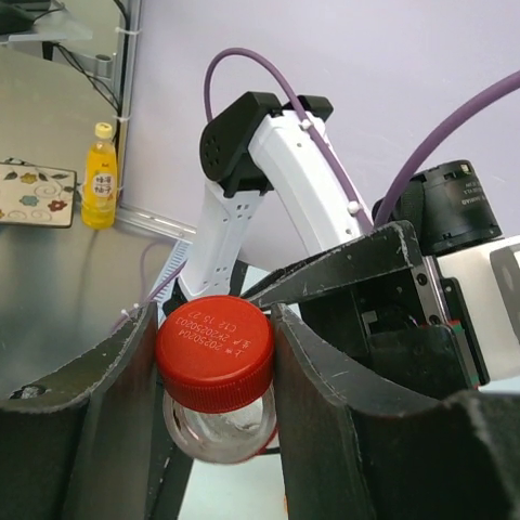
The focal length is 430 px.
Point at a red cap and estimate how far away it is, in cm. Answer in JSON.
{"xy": [216, 343], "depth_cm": 13.0}
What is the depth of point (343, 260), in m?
0.204
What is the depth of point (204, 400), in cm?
12.4
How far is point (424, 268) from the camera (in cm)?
19.2
